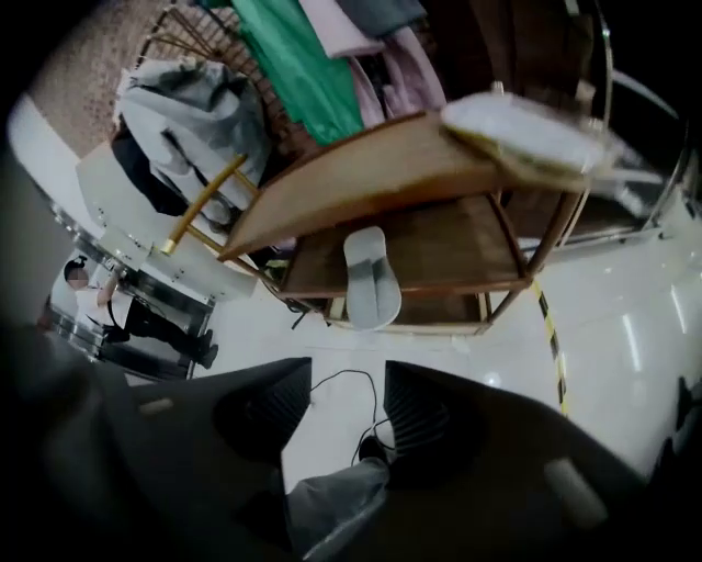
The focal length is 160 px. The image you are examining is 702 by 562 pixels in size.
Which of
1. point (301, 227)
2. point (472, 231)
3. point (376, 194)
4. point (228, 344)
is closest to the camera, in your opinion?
point (376, 194)

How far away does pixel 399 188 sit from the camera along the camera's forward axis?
14.0cm

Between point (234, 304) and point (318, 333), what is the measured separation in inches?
49.87

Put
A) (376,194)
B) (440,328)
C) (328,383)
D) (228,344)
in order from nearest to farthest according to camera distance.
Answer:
(376,194), (440,328), (328,383), (228,344)

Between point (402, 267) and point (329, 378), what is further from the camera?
point (329, 378)

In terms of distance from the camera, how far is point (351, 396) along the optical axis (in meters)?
0.66

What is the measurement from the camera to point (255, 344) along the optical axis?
1130 mm

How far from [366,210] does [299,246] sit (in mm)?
477

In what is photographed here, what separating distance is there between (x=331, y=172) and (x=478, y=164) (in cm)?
22.7

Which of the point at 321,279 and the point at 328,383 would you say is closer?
the point at 321,279

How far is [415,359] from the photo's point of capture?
62.7 cm

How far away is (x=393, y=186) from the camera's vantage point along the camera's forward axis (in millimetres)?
145

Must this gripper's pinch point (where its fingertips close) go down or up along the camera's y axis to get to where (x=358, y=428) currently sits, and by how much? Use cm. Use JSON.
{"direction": "down", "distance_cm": 60.3}

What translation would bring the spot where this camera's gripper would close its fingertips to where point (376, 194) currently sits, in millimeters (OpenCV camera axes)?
(32, -135, 45)

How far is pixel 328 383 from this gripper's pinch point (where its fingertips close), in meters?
0.79

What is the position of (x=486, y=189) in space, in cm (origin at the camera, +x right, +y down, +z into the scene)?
(12.4, -8.1, 11.5)

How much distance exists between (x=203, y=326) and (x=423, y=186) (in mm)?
2708

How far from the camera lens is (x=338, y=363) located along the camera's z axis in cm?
77.2

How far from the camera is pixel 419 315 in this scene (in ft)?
2.23

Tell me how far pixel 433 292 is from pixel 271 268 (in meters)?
0.66

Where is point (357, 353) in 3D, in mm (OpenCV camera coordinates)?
(30, 365, 756)

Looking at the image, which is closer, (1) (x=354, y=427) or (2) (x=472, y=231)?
(2) (x=472, y=231)

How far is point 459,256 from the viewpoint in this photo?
31.0 cm

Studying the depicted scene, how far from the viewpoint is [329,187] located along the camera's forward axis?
9.15 inches

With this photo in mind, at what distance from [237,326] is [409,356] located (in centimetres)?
150.6

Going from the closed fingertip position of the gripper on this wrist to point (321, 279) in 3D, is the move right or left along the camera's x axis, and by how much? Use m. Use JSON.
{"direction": "left", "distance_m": 0.075}

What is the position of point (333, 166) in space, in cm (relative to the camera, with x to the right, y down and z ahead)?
(-3.2, -21.2, 27.7)
